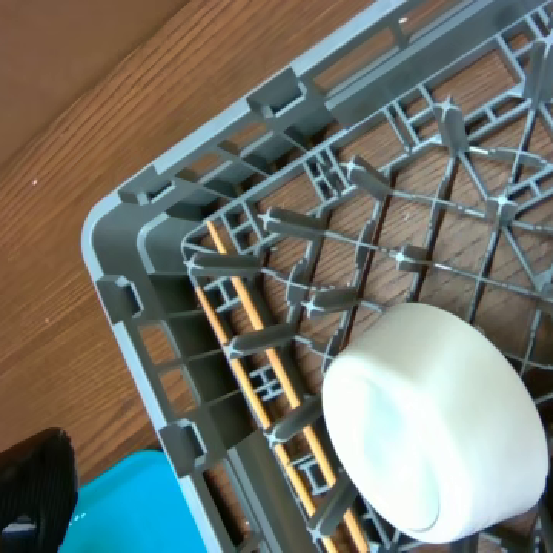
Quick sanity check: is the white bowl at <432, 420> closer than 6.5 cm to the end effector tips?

No

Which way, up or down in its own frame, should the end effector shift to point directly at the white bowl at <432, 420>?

Down

